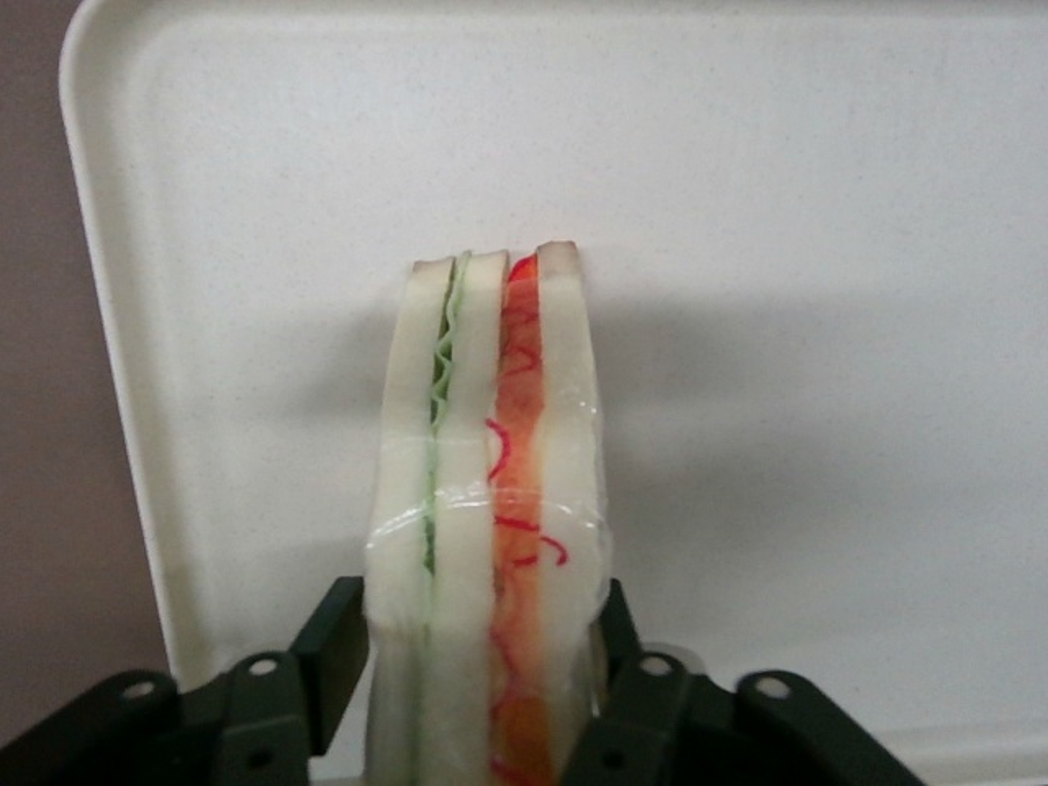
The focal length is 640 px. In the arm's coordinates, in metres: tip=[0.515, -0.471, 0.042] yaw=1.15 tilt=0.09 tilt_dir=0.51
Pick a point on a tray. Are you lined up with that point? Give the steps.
Tray: at (788, 197)
Going straight down, the gripper lands at: (481, 604)
Error right in the image ≈ 0.092 m
Error up in the image ≈ 0.103 m
Image right, in the arm's axes = (cos(yaw), sin(yaw)) = (cos(1.15), sin(1.15)) = (0.408, 0.913)
Image up, in the arm's axes = (-sin(yaw), cos(yaw)) = (-0.913, 0.408)
Move = error right × image right + error up × image up = 0.092 × (0.408, 0.913) + 0.103 × (-0.913, 0.408) = (-0.057, 0.126) m
Target = tip + move = (0.515, -0.471) + (-0.057, 0.126) = (0.458, -0.345) m
Length of the move = √((-0.057)² + 0.126²) = 0.138 m
Lined up (within 0.02 m)? 0.138 ≥ 0.02, so no
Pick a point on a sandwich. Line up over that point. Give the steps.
Sandwich: at (488, 492)
Going straight down, the gripper lands at: (481, 604)
Error right in the image ≈ 0.002 m
Error up in the image ≈ 0.044 m
Image right, in the arm's axes = (cos(yaw), sin(yaw)) = (cos(1.15), sin(1.15)) = (0.408, 0.913)
Image up, in the arm's axes = (-sin(yaw), cos(yaw)) = (-0.913, 0.408)
Move = error right × image right + error up × image up = 0.002 × (0.408, 0.913) + 0.044 × (-0.913, 0.408) = (-0.039, 0.020) m
Target = tip + move = (0.515, -0.471) + (-0.039, 0.020) = (0.476, -0.451) m
Length of the move = √((-0.039)² + 0.020²) = 0.044 m
Lined up before the move (within 0.02 m)? 0.044 ≥ 0.02, so no
